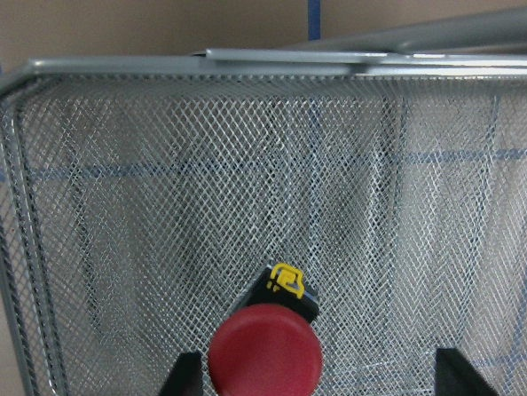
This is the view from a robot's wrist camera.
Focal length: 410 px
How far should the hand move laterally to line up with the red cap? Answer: Estimate: 1.9 cm to the left.
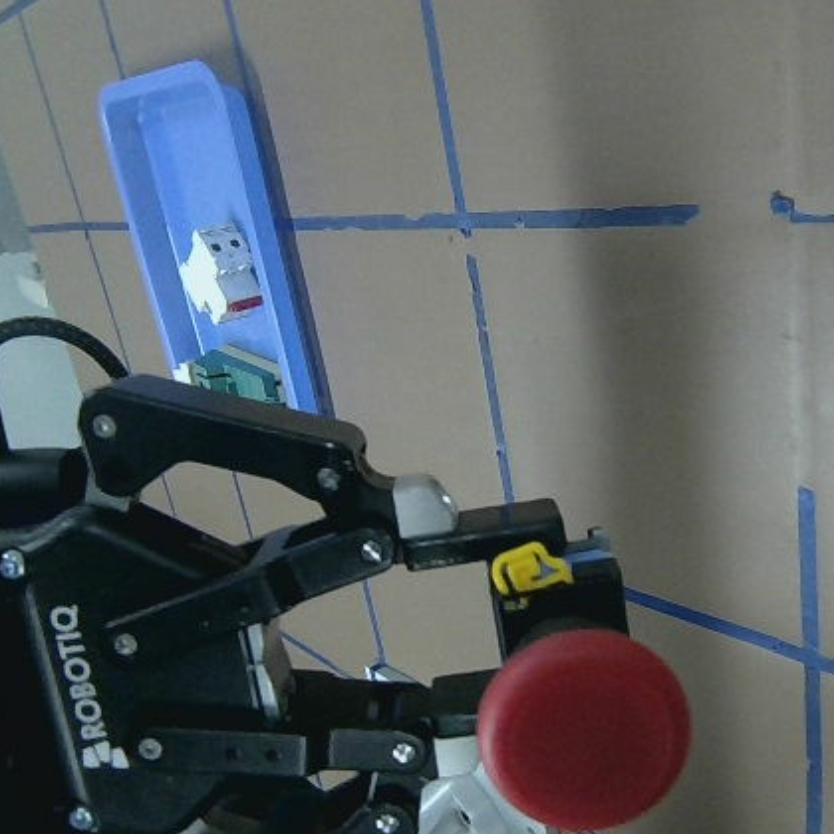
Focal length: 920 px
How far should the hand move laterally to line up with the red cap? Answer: Estimate: 0.3 cm to the left.
